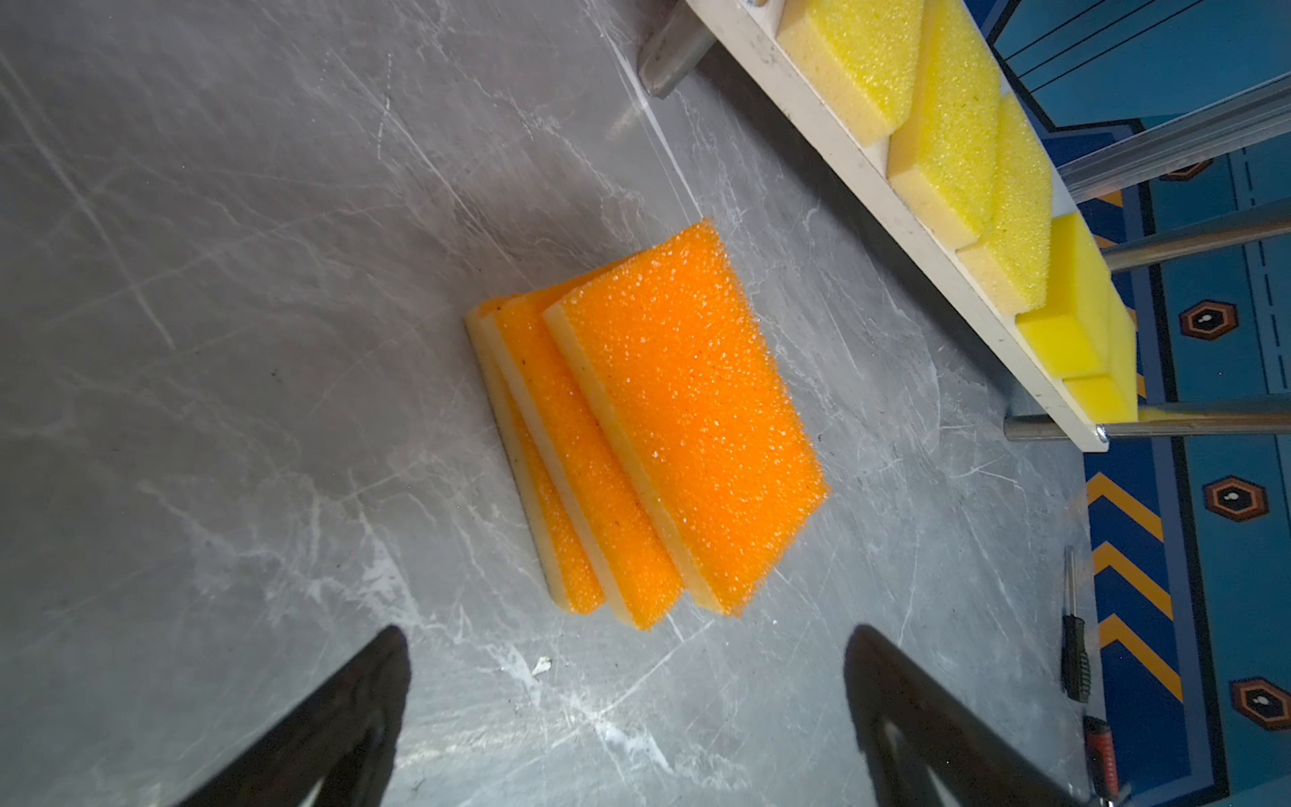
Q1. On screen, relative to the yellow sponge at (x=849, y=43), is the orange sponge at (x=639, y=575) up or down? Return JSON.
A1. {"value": "down"}

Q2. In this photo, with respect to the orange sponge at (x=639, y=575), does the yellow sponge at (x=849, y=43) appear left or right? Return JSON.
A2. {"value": "right"}

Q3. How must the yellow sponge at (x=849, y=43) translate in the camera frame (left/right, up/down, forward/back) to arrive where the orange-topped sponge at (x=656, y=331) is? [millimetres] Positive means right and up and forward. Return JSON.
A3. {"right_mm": -85, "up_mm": -120, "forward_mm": -43}

